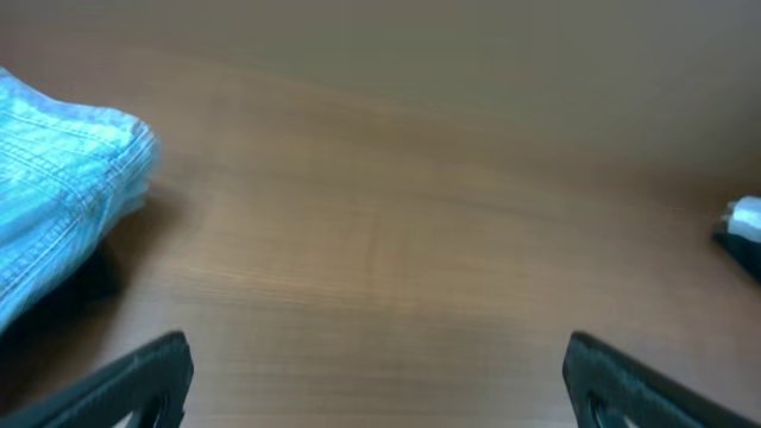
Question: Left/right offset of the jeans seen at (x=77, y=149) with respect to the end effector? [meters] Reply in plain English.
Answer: The arm's lateral step to align the jaws with the jeans seen at (x=77, y=149) is 0.218 meters to the left.

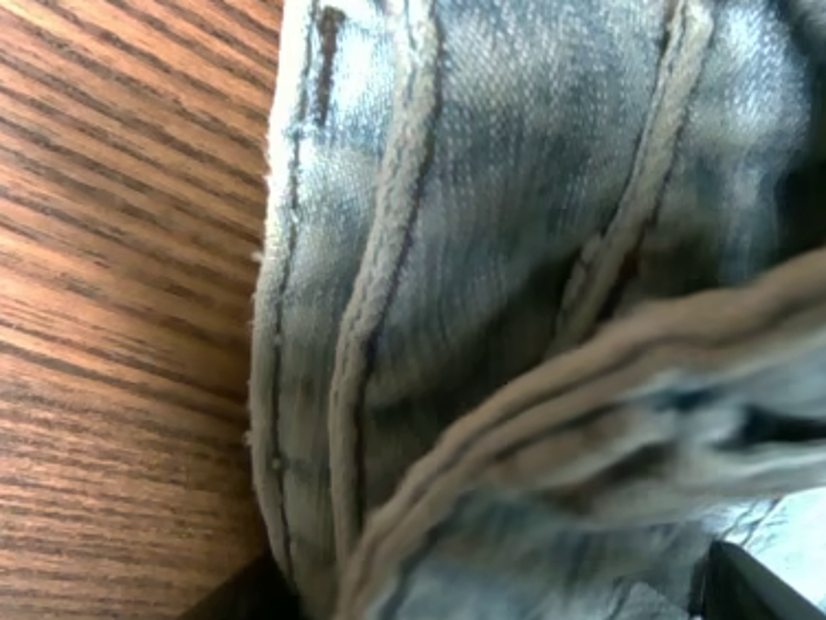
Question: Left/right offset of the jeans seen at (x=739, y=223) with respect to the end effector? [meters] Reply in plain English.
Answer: The arm's lateral step to align the jaws with the jeans seen at (x=739, y=223) is 0.030 meters to the right.

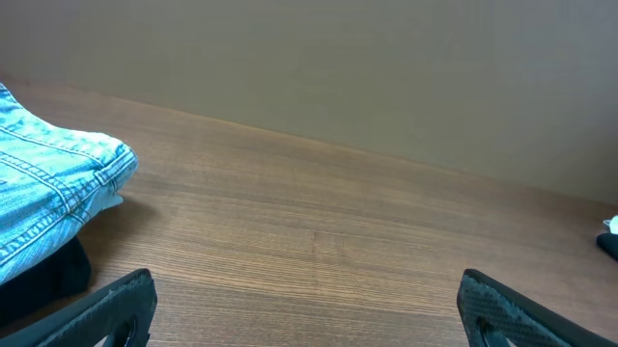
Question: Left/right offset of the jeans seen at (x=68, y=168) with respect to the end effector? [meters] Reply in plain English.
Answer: The arm's lateral step to align the jaws with the jeans seen at (x=68, y=168) is 0.201 meters to the left.

